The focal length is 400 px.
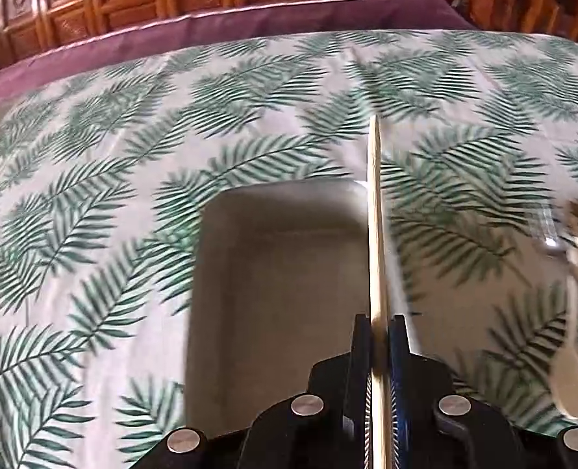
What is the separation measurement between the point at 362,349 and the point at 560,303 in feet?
0.756

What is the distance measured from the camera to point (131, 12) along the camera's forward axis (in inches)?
43.01

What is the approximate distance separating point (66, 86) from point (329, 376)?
698 mm

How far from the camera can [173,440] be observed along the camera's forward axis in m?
0.074

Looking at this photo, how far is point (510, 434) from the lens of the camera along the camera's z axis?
6.2 centimetres

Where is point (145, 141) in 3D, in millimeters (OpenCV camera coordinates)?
(-168, -103, 431)

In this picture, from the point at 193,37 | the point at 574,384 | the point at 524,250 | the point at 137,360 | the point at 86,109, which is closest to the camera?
the point at 574,384

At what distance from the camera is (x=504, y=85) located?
0.451 meters

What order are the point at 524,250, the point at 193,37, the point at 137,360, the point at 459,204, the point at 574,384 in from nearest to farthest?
the point at 574,384 < the point at 137,360 < the point at 524,250 < the point at 459,204 < the point at 193,37

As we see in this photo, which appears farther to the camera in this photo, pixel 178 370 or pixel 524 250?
pixel 524 250

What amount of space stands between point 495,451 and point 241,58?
0.582 metres

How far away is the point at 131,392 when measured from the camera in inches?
9.61

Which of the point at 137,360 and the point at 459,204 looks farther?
the point at 459,204

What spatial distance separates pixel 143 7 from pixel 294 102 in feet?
3.246

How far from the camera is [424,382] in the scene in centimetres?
8.5

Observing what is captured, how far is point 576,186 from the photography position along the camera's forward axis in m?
0.319

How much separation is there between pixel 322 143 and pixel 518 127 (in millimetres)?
227

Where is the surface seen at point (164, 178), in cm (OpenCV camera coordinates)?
(-12.5, -5.4, 38.2)

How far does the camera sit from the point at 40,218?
1.204 feet

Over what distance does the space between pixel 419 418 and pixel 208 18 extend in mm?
1183

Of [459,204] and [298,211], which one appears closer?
[298,211]

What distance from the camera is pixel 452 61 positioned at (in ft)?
1.645

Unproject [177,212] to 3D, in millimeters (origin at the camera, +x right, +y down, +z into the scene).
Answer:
(-101, -19, 350)
